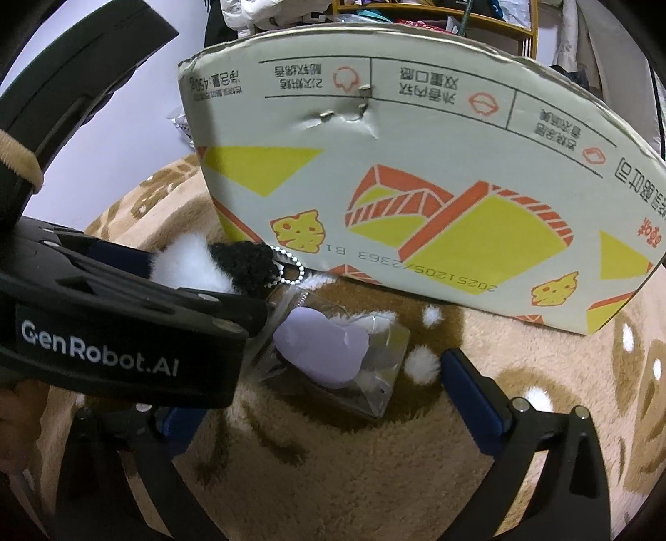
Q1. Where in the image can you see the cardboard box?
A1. 416,187

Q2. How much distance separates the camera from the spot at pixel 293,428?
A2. around 9.7 cm

